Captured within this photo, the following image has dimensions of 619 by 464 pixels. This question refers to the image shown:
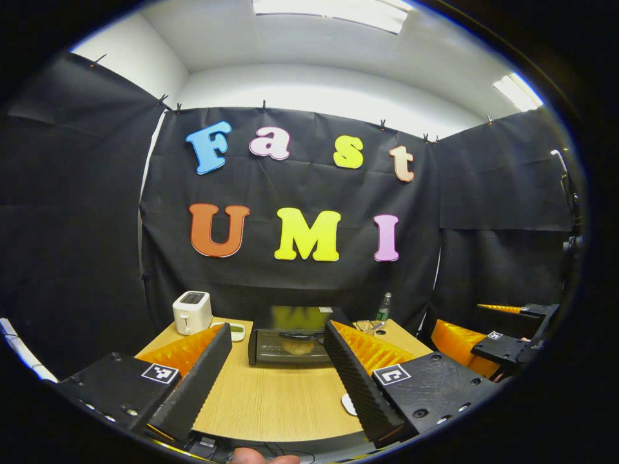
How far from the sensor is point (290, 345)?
0.526 meters

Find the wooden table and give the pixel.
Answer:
(273, 399)

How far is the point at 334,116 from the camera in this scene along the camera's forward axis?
1126 mm

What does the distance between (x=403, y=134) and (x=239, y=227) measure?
4.352 ft

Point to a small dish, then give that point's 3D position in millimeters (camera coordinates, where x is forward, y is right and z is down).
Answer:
(236,331), at (721, -288, 469)

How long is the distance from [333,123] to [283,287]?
1.127 meters

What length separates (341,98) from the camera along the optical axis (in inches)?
45.68

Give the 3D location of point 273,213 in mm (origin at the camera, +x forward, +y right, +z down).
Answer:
(1015, -181, -105)

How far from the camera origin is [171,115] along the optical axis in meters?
0.819

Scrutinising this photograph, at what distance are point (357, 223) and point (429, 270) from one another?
1.969 ft

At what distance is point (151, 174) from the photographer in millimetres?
762

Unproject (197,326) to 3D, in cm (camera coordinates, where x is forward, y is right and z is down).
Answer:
(61.0, -40.7, 40.3)

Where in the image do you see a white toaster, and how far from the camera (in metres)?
[192, 312], 0.603 metres

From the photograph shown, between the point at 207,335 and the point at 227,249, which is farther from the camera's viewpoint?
the point at 227,249

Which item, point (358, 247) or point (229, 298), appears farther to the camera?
point (358, 247)

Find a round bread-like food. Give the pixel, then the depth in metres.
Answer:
(297, 347), 0.532 metres

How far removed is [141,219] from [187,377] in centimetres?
102.4

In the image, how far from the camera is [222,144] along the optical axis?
0.958 meters

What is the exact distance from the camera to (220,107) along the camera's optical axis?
3.123 feet

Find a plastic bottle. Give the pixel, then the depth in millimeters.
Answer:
(383, 307), 855 millimeters

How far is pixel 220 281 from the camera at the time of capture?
91.6cm
